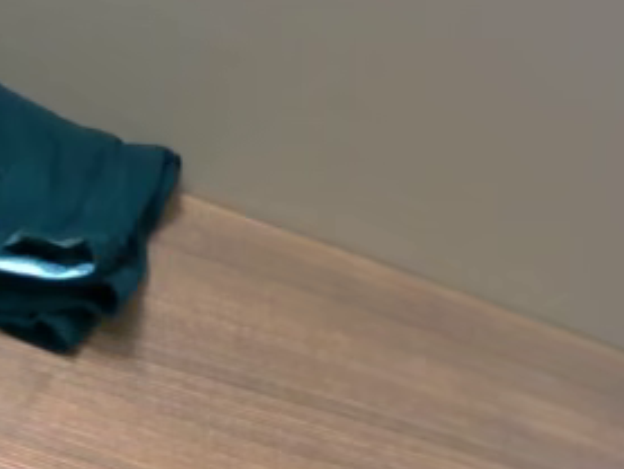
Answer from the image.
Please report the distance between the lens and point (309, 310).
=> 52.0 centimetres
Please estimate how far point (30, 382) lies from point (167, 19).
=> 31.1 centimetres
Pick the farther one: point (30, 382) or point (426, 181).
=> point (426, 181)
If you stretched a string from point (458, 161) straight to point (438, 382), how long would it be?
=> 19.0 centimetres
How long would a straight line from point (426, 181) to point (334, 12) be?
=> 15.2 centimetres
Which is more close to camera, point (458, 161) or point (438, 382)?
=> point (438, 382)
